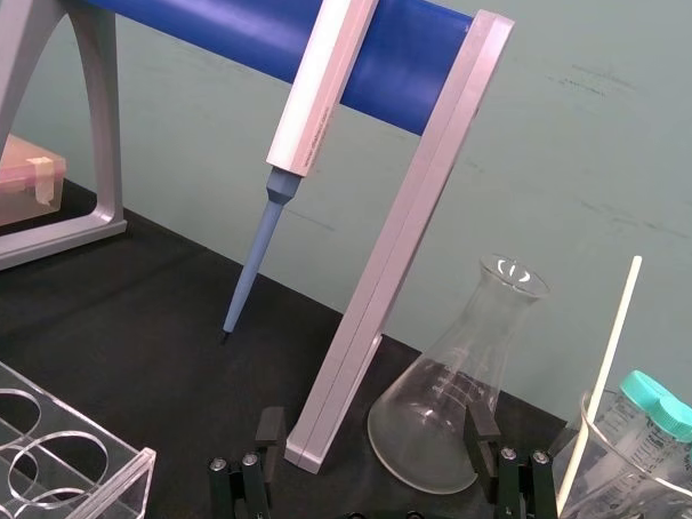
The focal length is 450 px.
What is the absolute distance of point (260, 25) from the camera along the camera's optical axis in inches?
10.19

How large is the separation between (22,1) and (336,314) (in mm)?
332

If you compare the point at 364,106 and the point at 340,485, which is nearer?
the point at 364,106

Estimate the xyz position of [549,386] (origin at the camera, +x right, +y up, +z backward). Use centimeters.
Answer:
(30.3, -18.9, -66.2)

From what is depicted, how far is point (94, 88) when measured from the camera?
0.362 m

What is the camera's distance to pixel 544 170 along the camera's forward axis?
579 millimetres

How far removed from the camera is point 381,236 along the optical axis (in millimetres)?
251

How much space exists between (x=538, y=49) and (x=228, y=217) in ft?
1.716

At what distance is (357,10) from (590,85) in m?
0.431

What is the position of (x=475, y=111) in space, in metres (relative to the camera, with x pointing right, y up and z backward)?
(0.068, 0.078, -0.236)

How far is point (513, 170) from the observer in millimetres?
591

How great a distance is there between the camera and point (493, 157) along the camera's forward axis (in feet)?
1.949

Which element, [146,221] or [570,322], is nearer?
[146,221]

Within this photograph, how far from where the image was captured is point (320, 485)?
27.0 centimetres

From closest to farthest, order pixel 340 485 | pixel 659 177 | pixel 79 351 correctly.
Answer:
pixel 340 485 < pixel 79 351 < pixel 659 177

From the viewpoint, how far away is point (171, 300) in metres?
0.382

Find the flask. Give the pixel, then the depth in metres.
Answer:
(452, 410), 0.263 metres

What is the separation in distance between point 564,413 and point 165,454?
60.7 cm
